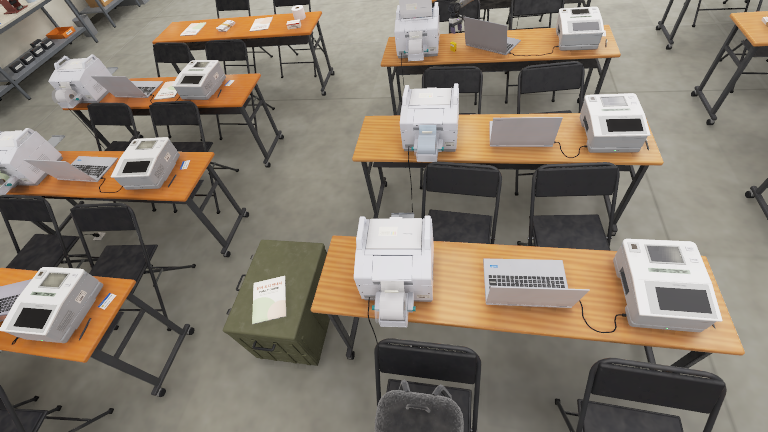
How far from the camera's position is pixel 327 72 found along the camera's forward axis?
454.3cm

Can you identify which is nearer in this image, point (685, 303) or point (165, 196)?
point (685, 303)

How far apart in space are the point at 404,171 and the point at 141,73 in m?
4.256

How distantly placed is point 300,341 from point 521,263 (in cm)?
124.7

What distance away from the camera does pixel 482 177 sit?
7.071ft

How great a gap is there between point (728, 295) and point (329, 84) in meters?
3.958

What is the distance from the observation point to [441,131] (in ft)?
7.371

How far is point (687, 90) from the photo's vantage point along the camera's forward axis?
3.480 meters

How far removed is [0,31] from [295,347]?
597.2 cm

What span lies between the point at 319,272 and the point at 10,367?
237.7 cm

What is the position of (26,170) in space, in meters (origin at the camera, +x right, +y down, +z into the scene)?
(-2.505, -0.319, 2.661)

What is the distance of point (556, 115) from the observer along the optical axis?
2.451 m

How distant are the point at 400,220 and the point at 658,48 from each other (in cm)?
393.3

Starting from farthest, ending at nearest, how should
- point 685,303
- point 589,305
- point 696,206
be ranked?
point 696,206 → point 589,305 → point 685,303

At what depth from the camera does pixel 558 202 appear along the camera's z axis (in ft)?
9.536

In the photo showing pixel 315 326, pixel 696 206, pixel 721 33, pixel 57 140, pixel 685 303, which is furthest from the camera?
pixel 721 33

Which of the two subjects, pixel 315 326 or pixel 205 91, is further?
pixel 205 91

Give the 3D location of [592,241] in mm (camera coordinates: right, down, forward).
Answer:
(1181, 144, 2151)

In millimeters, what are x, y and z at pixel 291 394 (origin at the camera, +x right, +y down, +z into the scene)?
(-561, 1082, 2303)

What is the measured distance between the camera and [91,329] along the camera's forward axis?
193.9 cm

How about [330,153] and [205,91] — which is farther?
[330,153]

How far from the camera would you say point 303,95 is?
4.307m

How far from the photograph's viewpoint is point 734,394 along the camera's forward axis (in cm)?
199.3
